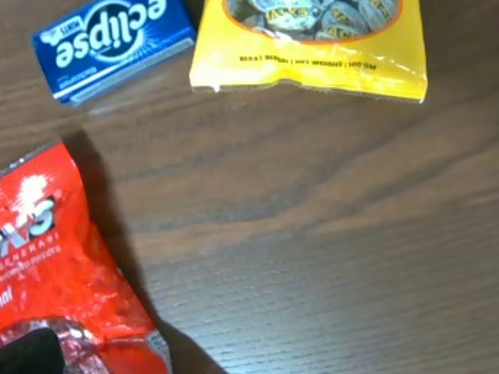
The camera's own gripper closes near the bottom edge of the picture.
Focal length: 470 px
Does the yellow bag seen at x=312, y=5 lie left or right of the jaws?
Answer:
Right
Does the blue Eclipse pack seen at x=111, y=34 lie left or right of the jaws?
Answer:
Left
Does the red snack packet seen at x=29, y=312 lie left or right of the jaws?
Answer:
Left
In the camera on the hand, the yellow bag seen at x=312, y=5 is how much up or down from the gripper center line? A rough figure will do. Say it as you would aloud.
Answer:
Up by two inches
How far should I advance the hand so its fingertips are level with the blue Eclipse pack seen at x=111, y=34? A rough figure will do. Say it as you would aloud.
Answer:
Six inches
